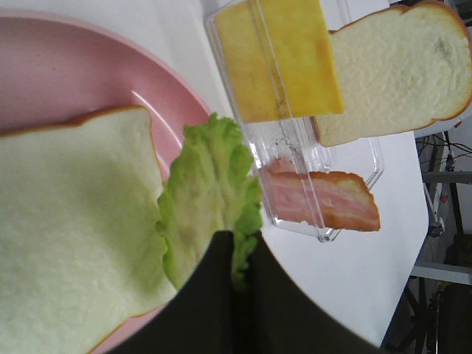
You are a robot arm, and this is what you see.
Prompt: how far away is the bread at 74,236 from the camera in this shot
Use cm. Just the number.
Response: 15.5

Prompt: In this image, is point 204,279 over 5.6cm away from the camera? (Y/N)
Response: Y.

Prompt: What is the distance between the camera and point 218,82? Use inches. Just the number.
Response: 10.4

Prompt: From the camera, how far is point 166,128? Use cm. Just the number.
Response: 20.9

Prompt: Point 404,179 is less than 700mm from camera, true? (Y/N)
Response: Y.

